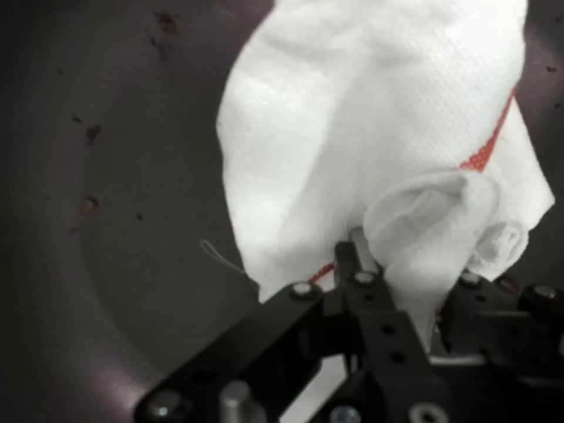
- What's the depth to the pan at (158, 282) in meters?
- 0.207 meters.
- Which one is closer to the lens, the white towel at (368, 118) or point (188, 277), in this image?
- Should be the white towel at (368, 118).
- Depth to point (176, 106), please. Report lengths in meters.
- That's 0.172 meters.
